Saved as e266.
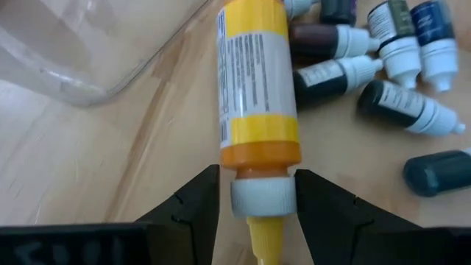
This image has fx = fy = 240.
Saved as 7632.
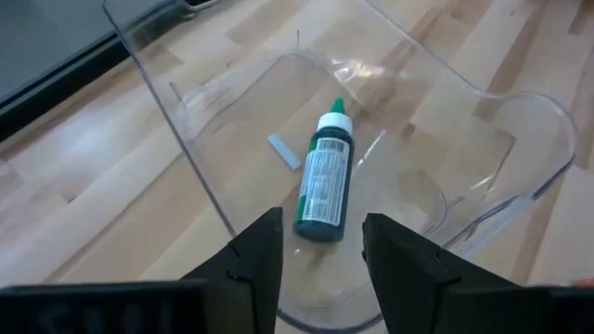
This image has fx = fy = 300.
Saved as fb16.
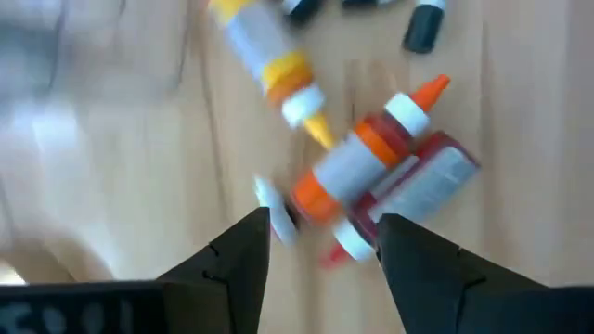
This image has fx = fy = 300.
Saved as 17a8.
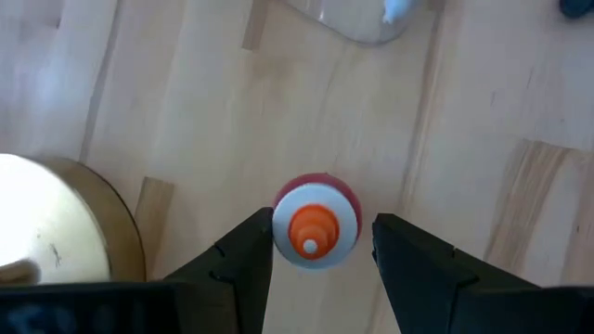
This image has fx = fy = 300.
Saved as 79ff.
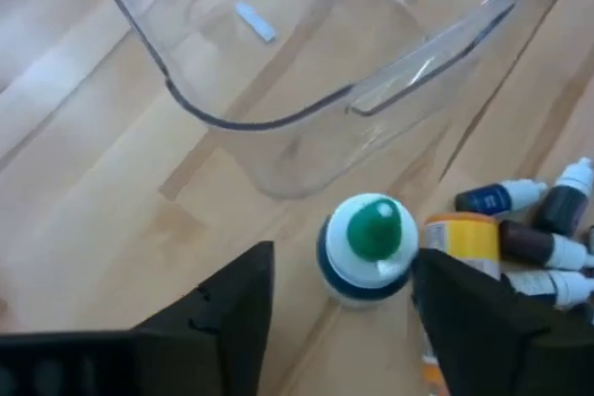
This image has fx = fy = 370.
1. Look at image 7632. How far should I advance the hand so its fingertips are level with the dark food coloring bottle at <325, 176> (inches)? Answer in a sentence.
The axial distance from the jaws to the dark food coloring bottle at <325, 176> is 4.0 in.
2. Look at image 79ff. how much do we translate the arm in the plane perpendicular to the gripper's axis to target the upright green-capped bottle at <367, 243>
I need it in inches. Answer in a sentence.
Lining the jaws up with the upright green-capped bottle at <367, 243> requires a translation of 0.2 in to the right and 0.2 in up.
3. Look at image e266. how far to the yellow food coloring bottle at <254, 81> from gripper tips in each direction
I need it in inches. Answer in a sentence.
Expressed in the hand's own frame, the displacement to the yellow food coloring bottle at <254, 81> is 0.1 in to the left, 1.7 in up and 0.0 in forward.
